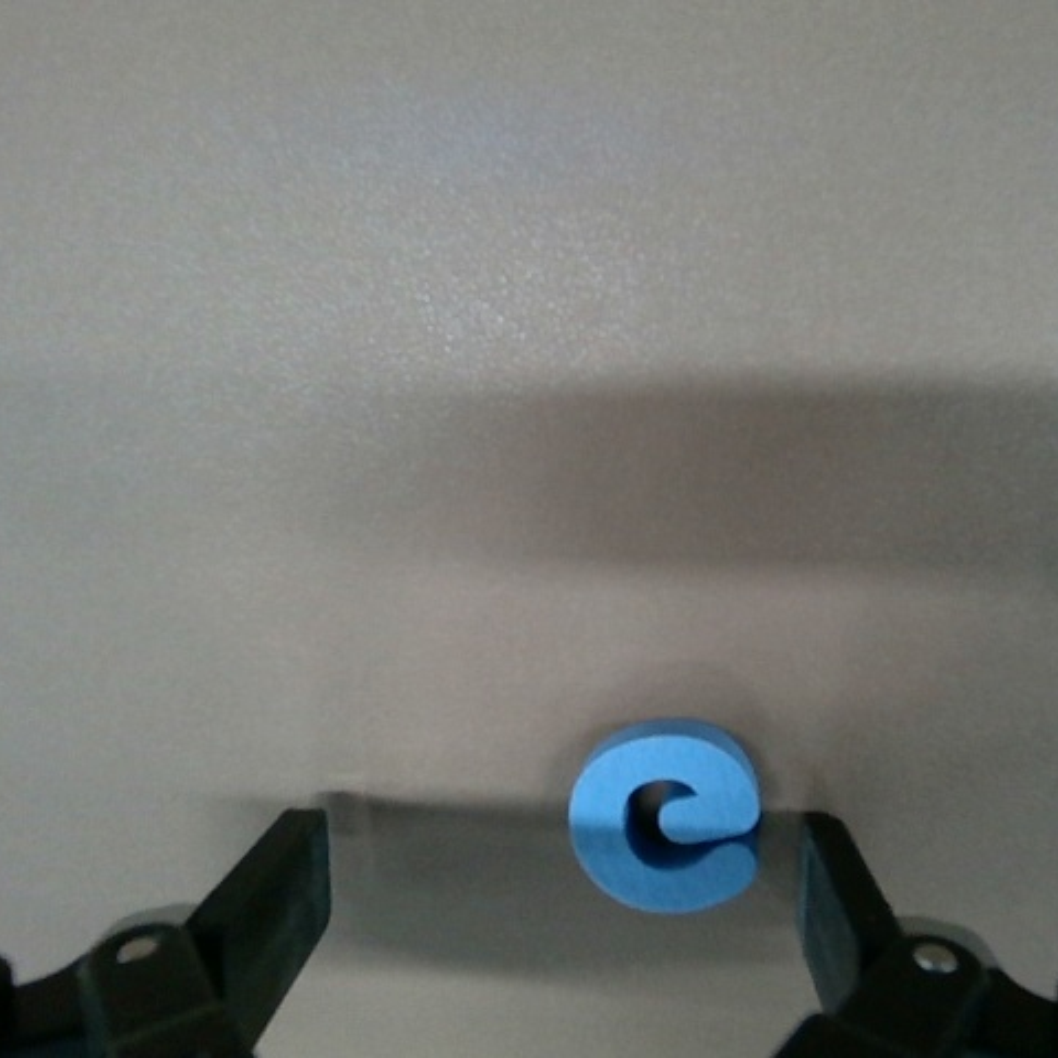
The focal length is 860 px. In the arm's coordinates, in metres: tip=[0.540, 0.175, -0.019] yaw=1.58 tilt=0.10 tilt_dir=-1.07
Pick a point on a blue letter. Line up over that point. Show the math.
Blue letter: at (695, 865)
Going straight down, the gripper lands at: (563, 861)
Offset right in the image ≈ 0.025 m
Offset up in the image ≈ 0.011 m
Image right, in the arm's axes = (cos(yaw), sin(yaw)) = (cos(1.58), sin(1.58)) = (-0.009, 1.000)
Image up, in the arm's axes = (-sin(yaw), cos(yaw)) = (-1.000, -0.009)
Move = offset right × image right + offset up × image up = 0.025 × (-0.009, 1.000) + 0.011 × (-1.000, -0.009) = (-0.011, 0.025) m
Goal = tip + move = (0.540, 0.175) + (-0.011, 0.025) = (0.529, 0.200) m
Distance to move = √((-0.011)² + 0.025²) = 0.027 m
Lined up before the move (within 0.02 m)? 0.027 ≥ 0.02, so no
